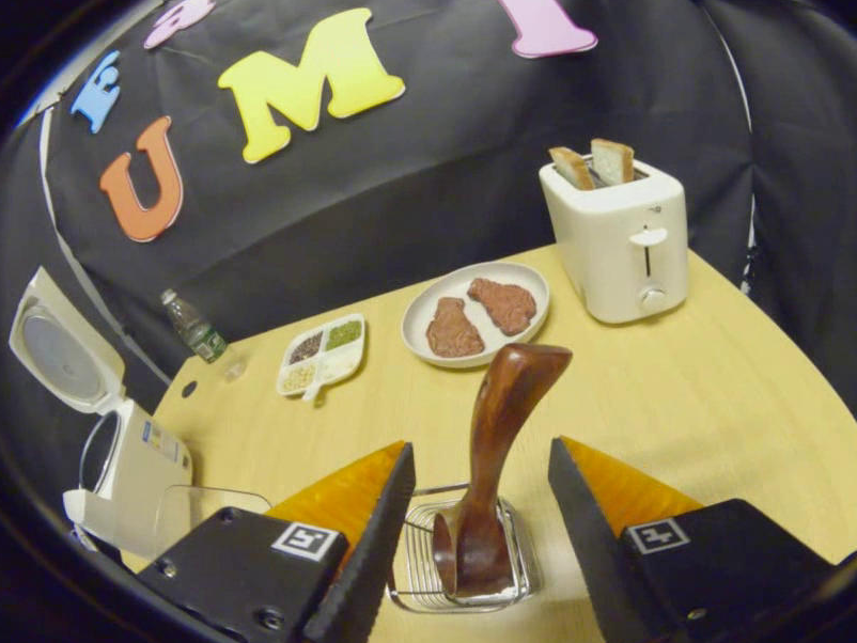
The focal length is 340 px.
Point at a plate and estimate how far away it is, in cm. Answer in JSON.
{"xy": [517, 275], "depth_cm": 49.2}
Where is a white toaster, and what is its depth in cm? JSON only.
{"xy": [617, 221], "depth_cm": 28.1}
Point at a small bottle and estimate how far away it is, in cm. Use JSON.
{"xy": [195, 328], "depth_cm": 46.8}
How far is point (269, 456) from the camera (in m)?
0.358
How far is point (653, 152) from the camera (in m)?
0.561
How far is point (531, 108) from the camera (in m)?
0.521
